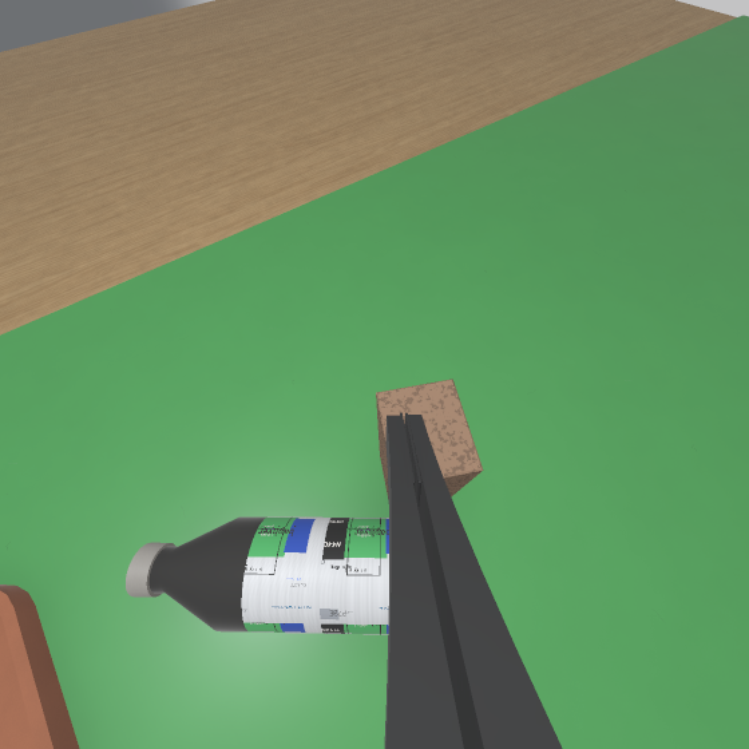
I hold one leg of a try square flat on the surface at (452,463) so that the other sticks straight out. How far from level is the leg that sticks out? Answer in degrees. 90
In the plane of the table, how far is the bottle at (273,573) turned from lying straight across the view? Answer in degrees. 0
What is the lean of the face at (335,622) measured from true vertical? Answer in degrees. 40
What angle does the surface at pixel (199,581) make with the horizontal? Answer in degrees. 27
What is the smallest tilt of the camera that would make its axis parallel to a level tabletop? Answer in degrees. 62
